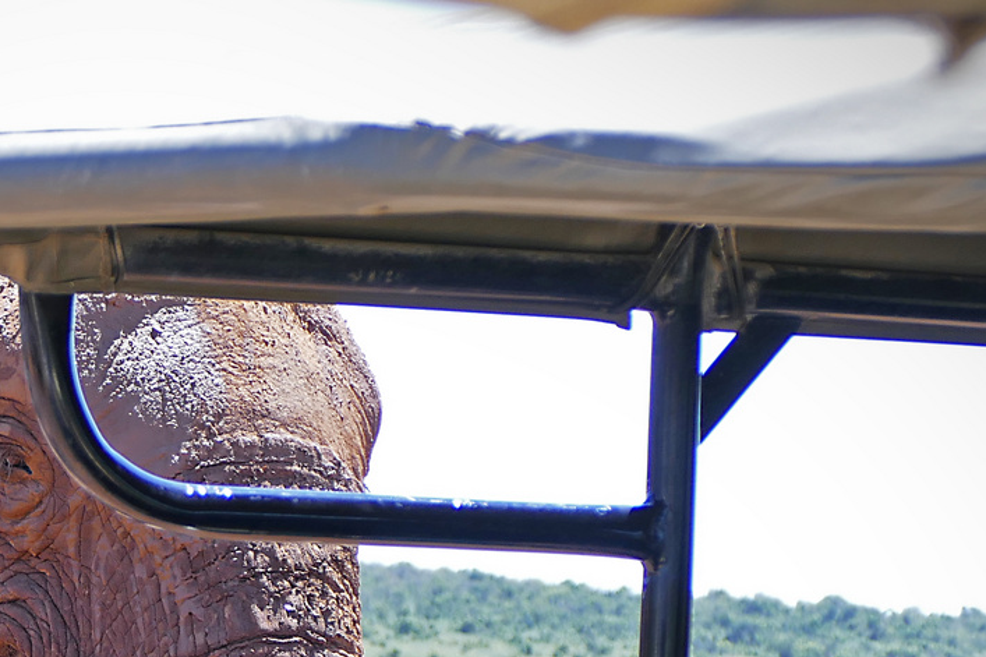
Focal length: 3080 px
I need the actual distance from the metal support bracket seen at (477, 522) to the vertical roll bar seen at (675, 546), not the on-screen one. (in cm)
around 16.7 cm
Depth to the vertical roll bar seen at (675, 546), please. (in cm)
around 233.8 cm
